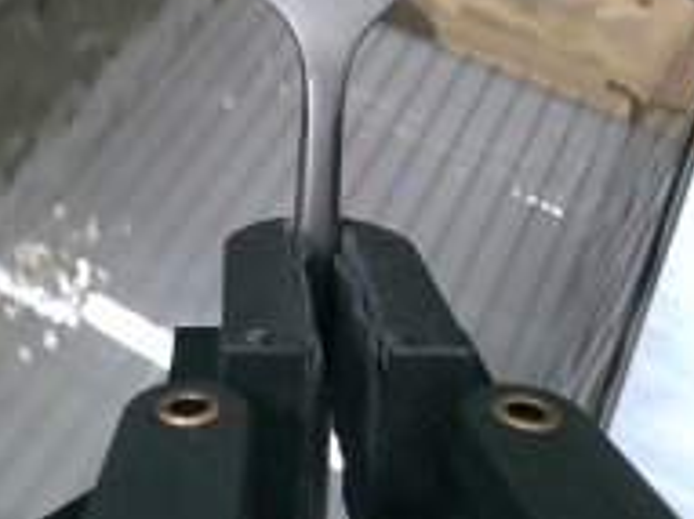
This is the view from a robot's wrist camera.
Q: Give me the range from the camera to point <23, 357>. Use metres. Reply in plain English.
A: Point <23, 357> appears at a camera distance of 0.208 m.
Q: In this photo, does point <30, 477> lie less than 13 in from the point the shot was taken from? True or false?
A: True.
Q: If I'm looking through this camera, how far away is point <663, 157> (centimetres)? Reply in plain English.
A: The distance from the camera to point <663, 157> is 19.4 cm.
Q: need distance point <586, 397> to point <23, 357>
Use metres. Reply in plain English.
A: The direct distance between point <586, 397> and point <23, 357> works out to 0.142 m.
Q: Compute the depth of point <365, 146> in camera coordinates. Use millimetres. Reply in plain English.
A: Looking through the camera, point <365, 146> is about 256 mm away.
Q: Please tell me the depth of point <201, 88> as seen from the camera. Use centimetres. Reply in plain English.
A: Measured from the camera, point <201, 88> is 25.9 cm away.
